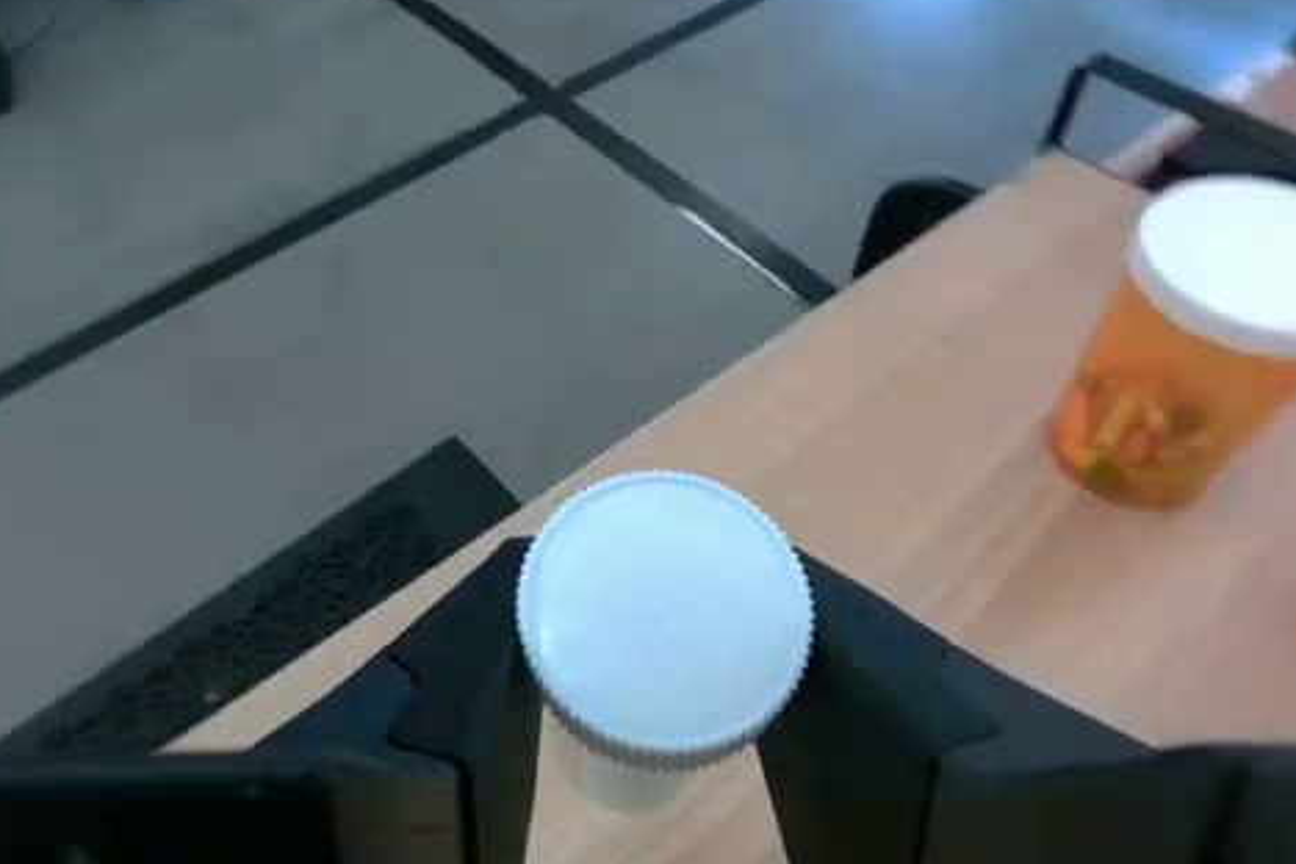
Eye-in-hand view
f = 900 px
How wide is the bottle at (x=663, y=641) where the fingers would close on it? 2.3cm.
